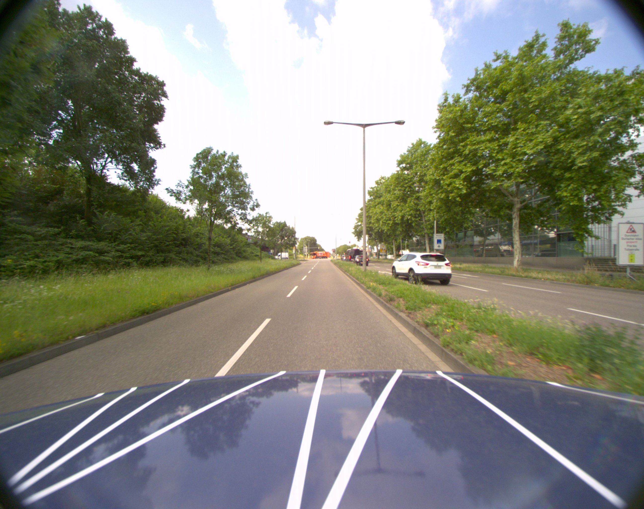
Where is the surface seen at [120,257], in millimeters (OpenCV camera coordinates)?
(-11648, 53, 12960)

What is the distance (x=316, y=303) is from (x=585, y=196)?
753 inches

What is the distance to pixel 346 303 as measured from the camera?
316 inches

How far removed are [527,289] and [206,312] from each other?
47.6ft

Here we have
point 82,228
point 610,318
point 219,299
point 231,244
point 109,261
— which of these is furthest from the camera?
point 231,244

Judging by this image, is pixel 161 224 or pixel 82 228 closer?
pixel 82 228

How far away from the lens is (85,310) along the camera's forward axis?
234 inches

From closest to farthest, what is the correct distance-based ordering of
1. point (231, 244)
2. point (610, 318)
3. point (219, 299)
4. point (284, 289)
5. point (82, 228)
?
point (610, 318) < point (219, 299) < point (284, 289) < point (82, 228) < point (231, 244)

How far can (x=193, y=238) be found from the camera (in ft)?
71.0

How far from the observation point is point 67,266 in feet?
33.6

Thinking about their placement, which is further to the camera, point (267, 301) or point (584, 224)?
point (584, 224)

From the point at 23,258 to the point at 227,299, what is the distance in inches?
332

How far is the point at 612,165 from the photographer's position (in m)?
10.3

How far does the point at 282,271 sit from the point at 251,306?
1567cm

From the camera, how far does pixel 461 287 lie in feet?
25.7

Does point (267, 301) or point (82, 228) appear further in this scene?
point (82, 228)

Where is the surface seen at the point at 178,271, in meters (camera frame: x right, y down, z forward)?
(-9.63, 0.94, 15.02)

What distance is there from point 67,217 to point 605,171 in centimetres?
2911

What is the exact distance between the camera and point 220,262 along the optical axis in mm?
20512

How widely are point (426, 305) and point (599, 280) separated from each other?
1478 cm

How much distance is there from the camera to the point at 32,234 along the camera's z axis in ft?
35.6

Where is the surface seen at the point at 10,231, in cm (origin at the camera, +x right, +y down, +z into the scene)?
(-1343, -110, 970)

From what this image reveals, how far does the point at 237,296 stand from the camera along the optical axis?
31.8 feet
